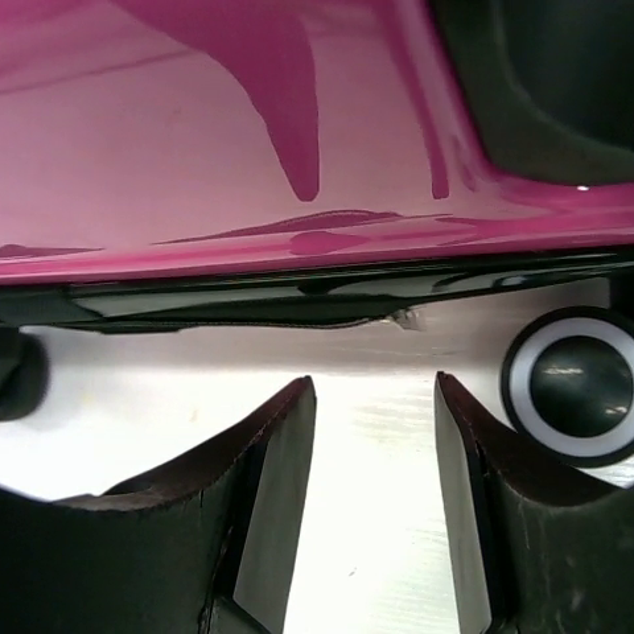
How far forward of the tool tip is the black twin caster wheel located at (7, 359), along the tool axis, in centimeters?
8.4 cm

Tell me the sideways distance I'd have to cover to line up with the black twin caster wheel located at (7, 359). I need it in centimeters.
left: 20.4 cm

